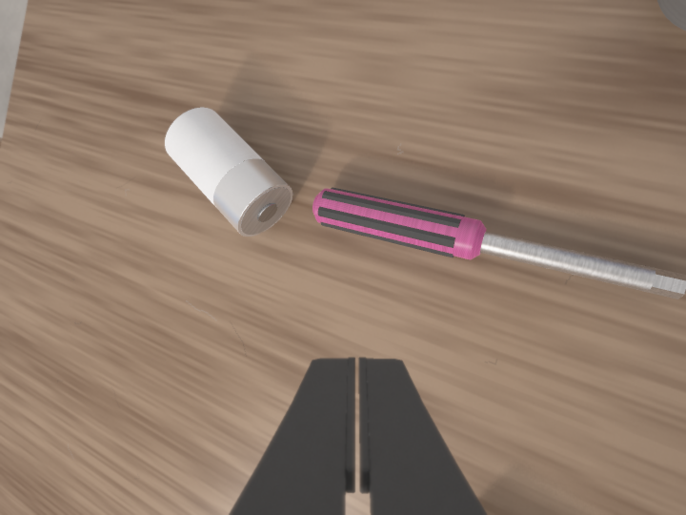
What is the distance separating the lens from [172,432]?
0.803 ft

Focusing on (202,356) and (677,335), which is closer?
(677,335)

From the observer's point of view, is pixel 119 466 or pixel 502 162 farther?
pixel 119 466

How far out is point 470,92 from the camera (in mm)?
183

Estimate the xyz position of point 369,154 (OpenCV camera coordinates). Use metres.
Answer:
(0.012, -0.049, 0.200)

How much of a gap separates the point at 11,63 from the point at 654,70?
1.96 meters

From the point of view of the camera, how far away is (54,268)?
0.933ft

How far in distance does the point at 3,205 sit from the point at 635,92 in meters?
0.39

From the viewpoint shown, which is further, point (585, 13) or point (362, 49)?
point (362, 49)

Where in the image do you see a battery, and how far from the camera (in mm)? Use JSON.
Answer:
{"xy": [228, 171], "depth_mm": 192}

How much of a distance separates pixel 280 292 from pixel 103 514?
19.3 cm

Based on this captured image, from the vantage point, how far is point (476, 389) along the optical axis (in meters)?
0.18

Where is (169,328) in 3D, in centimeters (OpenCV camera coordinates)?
(-10.2, 4.2, 24.6)

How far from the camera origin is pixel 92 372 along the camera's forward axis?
27.0cm

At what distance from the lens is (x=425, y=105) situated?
190 millimetres

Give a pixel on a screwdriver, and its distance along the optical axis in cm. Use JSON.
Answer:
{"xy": [475, 240], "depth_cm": 16.6}

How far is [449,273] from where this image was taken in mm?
186

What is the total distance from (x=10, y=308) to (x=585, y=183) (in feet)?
1.21

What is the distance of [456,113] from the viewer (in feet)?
0.61
